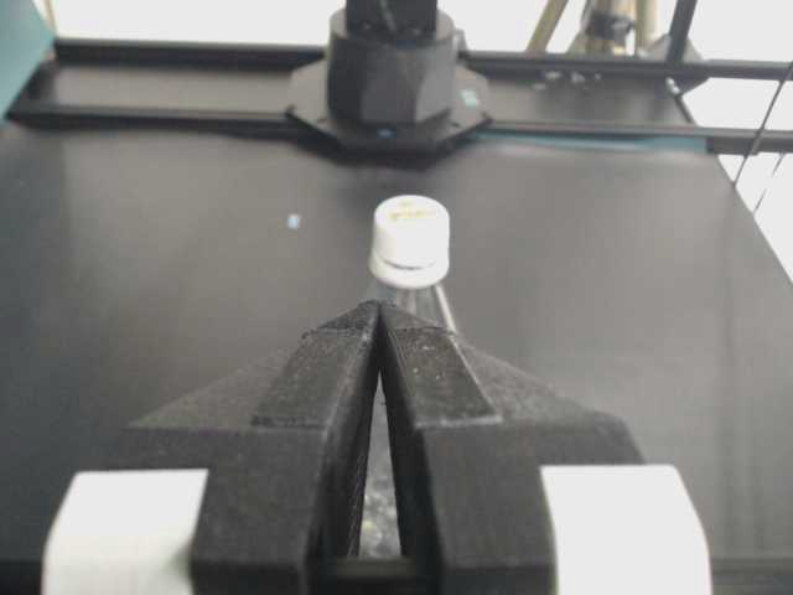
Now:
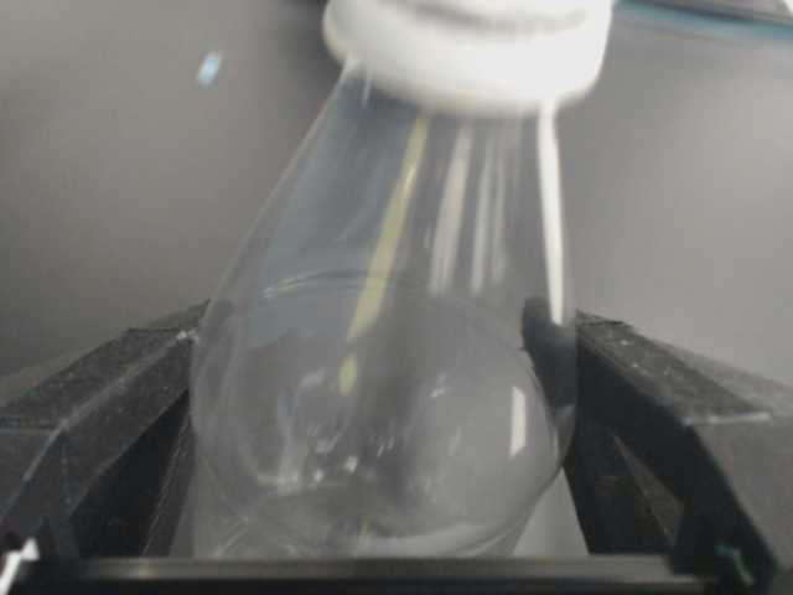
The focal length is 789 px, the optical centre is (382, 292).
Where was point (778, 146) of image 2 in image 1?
[633, 333]
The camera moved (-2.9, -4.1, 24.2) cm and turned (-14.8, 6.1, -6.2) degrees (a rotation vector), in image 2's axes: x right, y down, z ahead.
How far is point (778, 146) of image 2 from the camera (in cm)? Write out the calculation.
Match in image 1: (633, 333)
Lens distortion: small
Without the rotation = (633, 333) rotated by (14.8, -6.1, 6.2) degrees = (551, 151)
Shift in x = 551 - 778 = -227 px
Pixels from centre = 551 - 382 = 169 px
Depth = (focal length * move right - pixels from centre * move ahead) / shift = (789 * (-2.9) - 169 * 24.2) / (-227) = (-2288.1 - 4089.8) / (-227) = -6377.9 / (-227) = 28.1 cm
